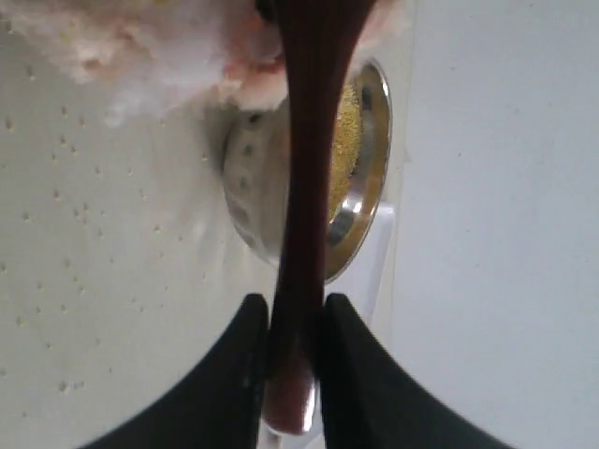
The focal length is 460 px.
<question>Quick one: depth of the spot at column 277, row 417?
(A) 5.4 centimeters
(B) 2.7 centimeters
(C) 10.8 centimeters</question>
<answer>(C) 10.8 centimeters</answer>
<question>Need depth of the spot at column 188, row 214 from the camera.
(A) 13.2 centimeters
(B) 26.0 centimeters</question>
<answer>(B) 26.0 centimeters</answer>
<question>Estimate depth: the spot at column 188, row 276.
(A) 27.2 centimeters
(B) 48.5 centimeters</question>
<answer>(A) 27.2 centimeters</answer>
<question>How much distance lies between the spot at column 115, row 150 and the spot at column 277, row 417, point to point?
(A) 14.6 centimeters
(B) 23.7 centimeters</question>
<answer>(A) 14.6 centimeters</answer>
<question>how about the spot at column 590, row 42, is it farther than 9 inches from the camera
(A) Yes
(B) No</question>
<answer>(A) Yes</answer>
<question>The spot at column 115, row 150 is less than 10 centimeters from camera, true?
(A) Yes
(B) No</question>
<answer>(B) No</answer>
